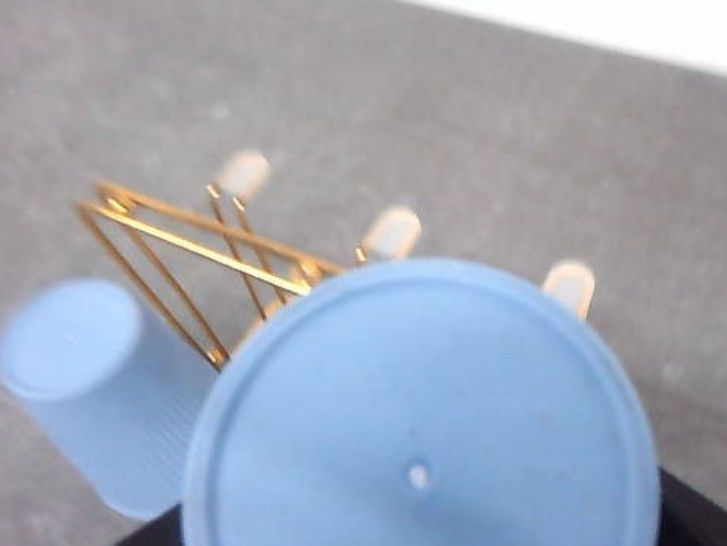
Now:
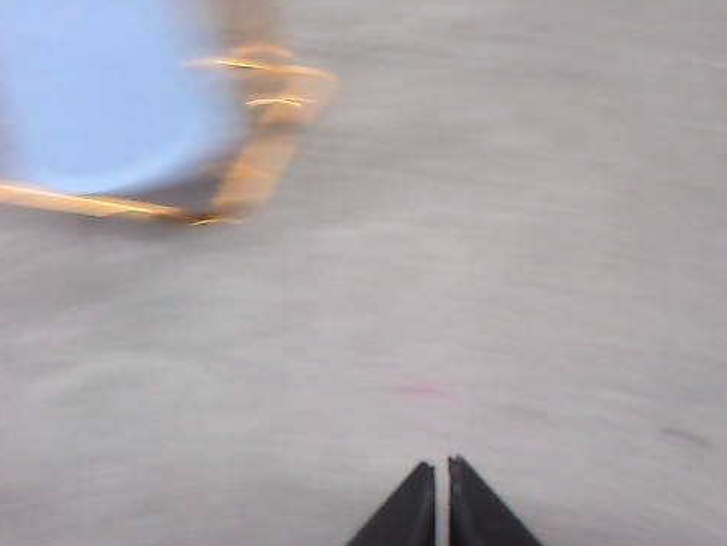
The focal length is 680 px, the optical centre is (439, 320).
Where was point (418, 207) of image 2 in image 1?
out of view
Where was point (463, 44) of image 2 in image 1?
out of view
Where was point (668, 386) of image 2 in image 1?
out of view
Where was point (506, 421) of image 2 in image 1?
out of view
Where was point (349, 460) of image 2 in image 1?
out of view
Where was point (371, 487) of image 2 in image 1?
out of view
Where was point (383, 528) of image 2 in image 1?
on the gripper
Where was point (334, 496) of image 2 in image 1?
out of view
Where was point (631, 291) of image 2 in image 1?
out of view
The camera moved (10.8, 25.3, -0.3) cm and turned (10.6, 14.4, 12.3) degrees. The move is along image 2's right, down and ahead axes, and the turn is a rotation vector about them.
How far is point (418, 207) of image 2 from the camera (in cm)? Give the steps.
Match in image 1: out of view, so can't triangulate
Depth ≈ 30.8 cm
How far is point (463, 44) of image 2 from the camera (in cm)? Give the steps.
Match in image 1: out of view, so can't triangulate
Depth ≈ 40.8 cm
